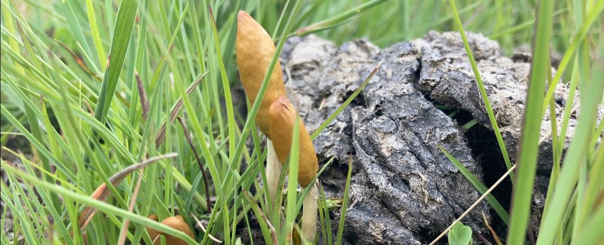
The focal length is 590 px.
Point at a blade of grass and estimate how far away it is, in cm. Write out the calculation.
Pixel: (345, 103)
Endpoints: (311, 139), (383, 58)
Size in the image = √((383 - 311)² + (139 - 58)²) = 108 px
Actual size ≈ 3.6 cm
Depth = focal length · actual size / size in the image = 590 · 3.6 / 108 = 19.7 cm
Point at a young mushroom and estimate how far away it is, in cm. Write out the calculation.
Pixel: (252, 82)
Endpoints: (245, 12), (273, 204)
Size in the image = √((273 - 245)² + (204 - 12)²) = 194 px
Actual size ≈ 5.7 cm
Depth = focal length · actual size / size in the image = 590 · 5.7 / 194 = 17.3 cm
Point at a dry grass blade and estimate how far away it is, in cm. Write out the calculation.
Pixel: (116, 181)
Endpoints: (78, 219), (175, 152)
Size in the image = √((175 - 78)² + (219 - 152)²) = 118 px
Actual size ≈ 3.5 cm
Depth = focal length · actual size / size in the image = 590 · 3.5 / 118 = 17.5 cm
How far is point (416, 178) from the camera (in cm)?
21.6
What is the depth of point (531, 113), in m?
0.139
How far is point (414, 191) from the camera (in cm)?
21.5
